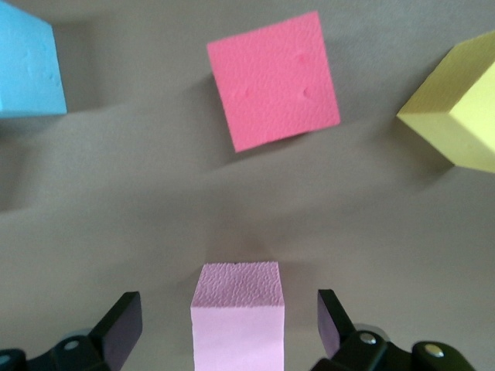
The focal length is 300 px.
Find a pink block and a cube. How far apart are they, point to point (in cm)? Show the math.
Pink block: pixel (237, 309), depth ≈ 18.7 cm
Cube: pixel (32, 90), depth ≈ 18.6 cm
Gap across the image ≈ 18.9 cm
Depth gap = 18.7 − 18.6 = 0.1 cm
Straight-line distance = √(gap across the image² + depth gap²) = √(18.9² + 0.1²) = 18.9 cm
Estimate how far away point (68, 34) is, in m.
0.210
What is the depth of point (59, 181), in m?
0.232
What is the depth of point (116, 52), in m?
0.212
